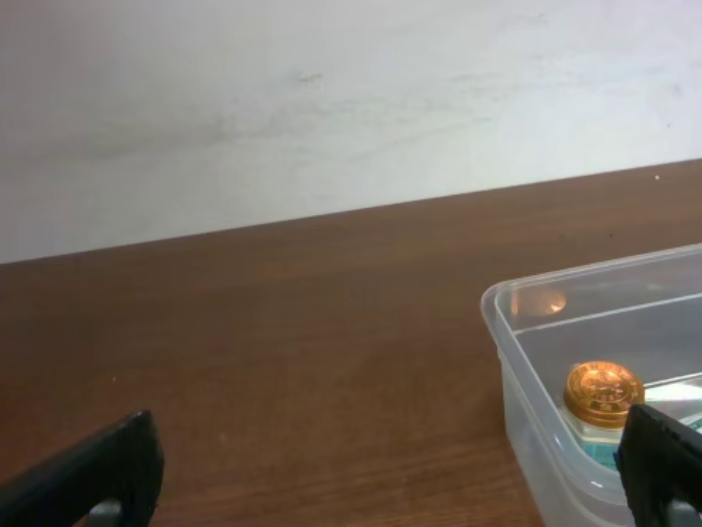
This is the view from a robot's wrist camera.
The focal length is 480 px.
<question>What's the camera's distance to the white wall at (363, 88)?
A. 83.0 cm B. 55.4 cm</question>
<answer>B. 55.4 cm</answer>
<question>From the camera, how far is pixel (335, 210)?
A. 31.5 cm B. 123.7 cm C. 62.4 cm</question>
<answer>C. 62.4 cm</answer>
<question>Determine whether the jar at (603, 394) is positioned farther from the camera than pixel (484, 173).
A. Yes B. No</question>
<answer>B. No</answer>
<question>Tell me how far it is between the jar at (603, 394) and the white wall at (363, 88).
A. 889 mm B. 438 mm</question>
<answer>B. 438 mm</answer>
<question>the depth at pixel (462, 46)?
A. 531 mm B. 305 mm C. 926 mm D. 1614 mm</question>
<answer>A. 531 mm</answer>
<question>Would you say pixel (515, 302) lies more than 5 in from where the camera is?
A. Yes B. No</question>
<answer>A. Yes</answer>
